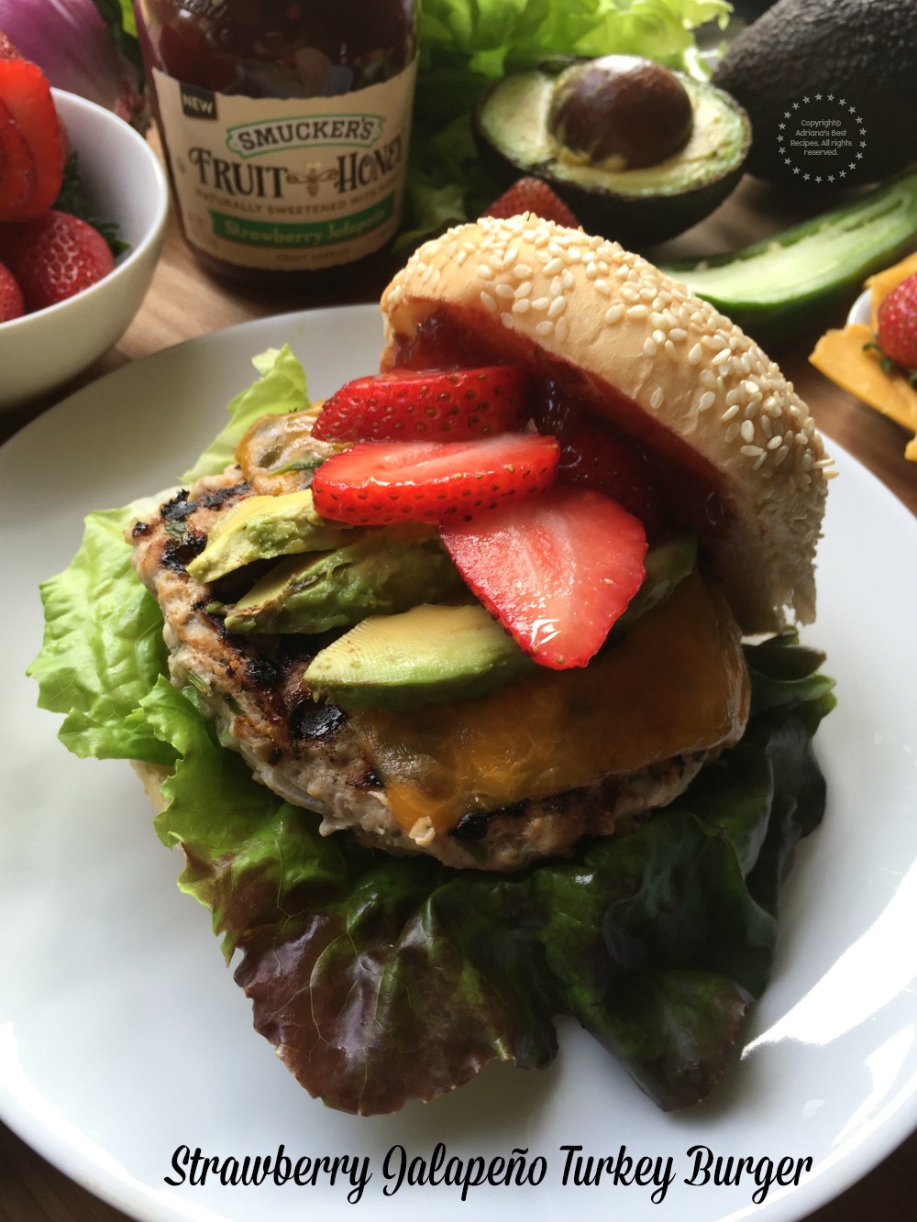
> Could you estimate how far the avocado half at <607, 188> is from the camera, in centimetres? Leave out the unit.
43.3
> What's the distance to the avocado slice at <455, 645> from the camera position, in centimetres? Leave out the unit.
26.8
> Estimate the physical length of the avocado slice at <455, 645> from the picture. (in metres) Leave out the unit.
0.071
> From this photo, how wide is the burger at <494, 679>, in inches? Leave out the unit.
5.7
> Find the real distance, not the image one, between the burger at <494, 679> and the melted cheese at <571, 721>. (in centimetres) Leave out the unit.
1.7
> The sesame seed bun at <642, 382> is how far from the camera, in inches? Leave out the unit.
10.8
